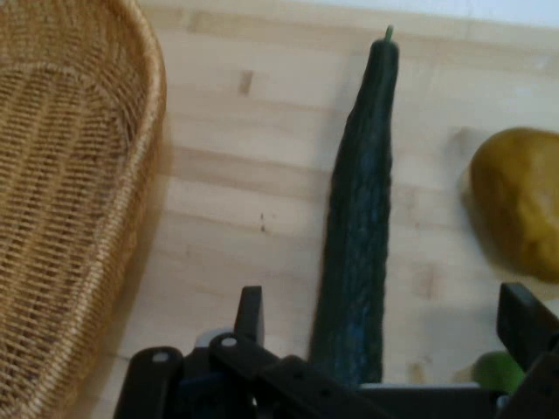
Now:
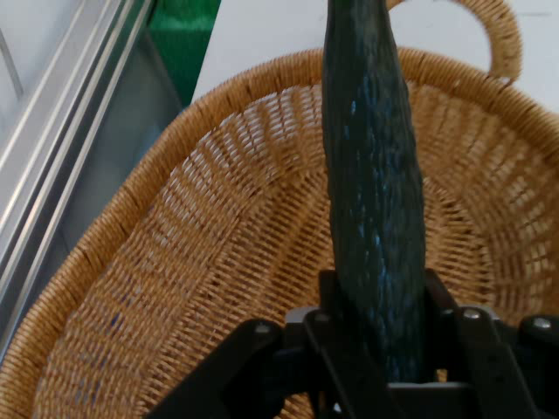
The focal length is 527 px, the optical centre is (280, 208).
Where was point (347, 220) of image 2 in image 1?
moved
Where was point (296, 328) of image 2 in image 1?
on the gripper
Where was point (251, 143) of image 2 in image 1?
out of view
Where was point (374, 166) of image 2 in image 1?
moved
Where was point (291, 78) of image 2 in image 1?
out of view
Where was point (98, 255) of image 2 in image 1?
out of view
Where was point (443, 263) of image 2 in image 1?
[82, 140]
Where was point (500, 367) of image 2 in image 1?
on the gripper
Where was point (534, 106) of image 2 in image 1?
out of view
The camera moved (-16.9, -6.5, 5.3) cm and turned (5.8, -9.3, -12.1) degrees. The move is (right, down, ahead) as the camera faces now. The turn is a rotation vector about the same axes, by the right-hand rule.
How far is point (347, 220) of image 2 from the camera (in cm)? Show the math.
Same point in image 1: it moved, so can't triangulate
Depth by eye ~ 14.8 cm
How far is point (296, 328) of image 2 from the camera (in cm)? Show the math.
Same point in image 1: it moves with the camera, so can't triangulate
Depth by eye ~ 14.3 cm
